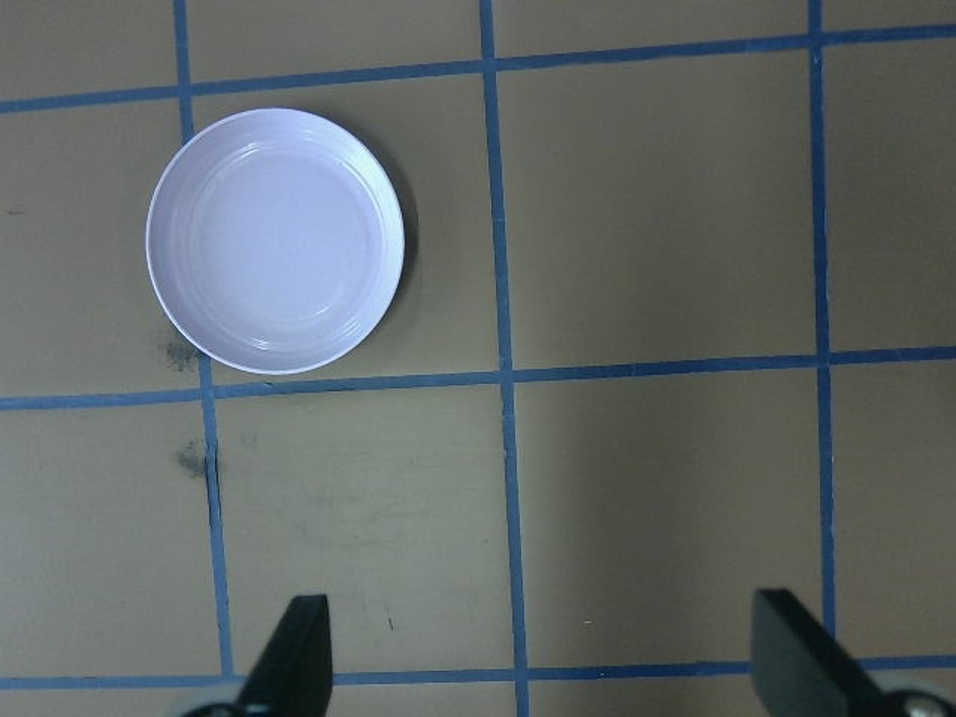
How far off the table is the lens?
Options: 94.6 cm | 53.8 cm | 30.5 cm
53.8 cm
